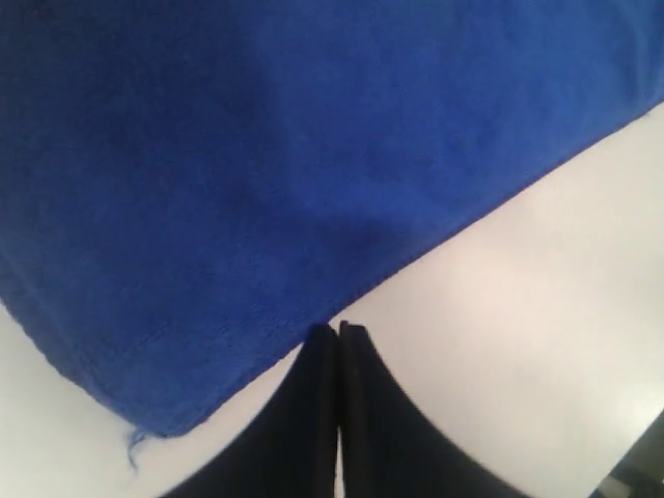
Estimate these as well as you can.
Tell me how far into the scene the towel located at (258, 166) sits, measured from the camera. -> approx. 165 millimetres
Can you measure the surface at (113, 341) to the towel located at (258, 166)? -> approx. 68 millimetres
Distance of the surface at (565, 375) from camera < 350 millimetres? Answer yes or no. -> yes
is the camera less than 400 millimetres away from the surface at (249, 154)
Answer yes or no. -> yes
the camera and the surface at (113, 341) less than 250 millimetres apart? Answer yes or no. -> yes
